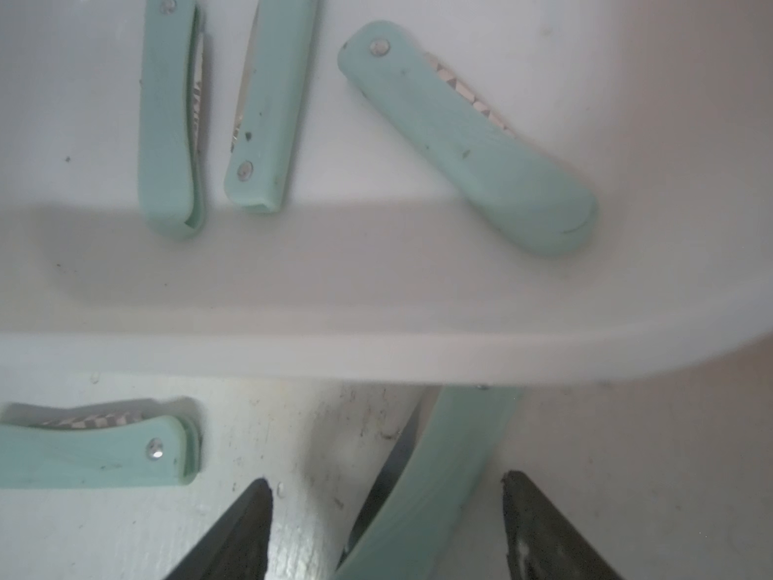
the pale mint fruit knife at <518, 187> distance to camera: 0.098 metres
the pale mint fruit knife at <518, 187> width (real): 0.024 metres
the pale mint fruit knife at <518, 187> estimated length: 0.098 metres
